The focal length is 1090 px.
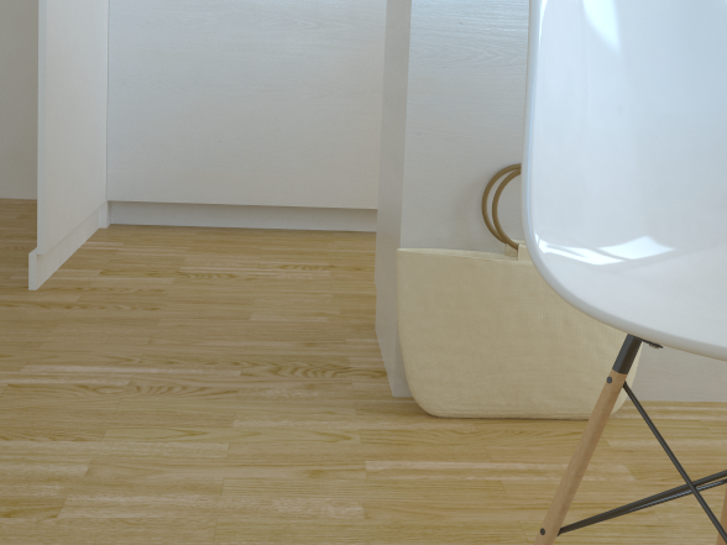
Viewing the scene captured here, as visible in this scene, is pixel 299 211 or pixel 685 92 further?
pixel 299 211

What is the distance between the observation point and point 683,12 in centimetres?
128

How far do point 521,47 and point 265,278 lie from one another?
1.37 metres

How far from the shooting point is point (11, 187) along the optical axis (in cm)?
449

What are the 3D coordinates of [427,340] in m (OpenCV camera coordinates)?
(0.12, 0.13, 2.09)

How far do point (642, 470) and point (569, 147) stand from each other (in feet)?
3.08

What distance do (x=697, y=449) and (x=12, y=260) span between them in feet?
7.13

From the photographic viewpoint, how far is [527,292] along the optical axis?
81.2 inches

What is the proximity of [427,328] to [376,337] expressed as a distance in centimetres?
59

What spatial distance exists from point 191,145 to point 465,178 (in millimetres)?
1938

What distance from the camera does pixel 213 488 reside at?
178cm

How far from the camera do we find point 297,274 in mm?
3318

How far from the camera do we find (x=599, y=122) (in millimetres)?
1196

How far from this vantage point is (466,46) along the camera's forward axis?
2.10 meters

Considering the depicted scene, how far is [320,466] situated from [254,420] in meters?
0.25

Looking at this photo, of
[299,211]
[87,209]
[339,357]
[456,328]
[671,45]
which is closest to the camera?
[671,45]

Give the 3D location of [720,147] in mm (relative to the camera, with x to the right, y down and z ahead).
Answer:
(427, -149, 1289)

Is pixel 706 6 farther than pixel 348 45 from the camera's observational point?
No

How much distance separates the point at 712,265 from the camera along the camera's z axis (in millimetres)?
1253

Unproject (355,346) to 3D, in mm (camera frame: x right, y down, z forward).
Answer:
(-18, 172, 2590)

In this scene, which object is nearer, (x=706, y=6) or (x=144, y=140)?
(x=706, y=6)

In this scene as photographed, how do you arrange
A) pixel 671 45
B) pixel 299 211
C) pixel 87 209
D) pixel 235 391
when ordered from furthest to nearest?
pixel 299 211, pixel 87 209, pixel 235 391, pixel 671 45

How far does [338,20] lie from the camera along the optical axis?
383cm
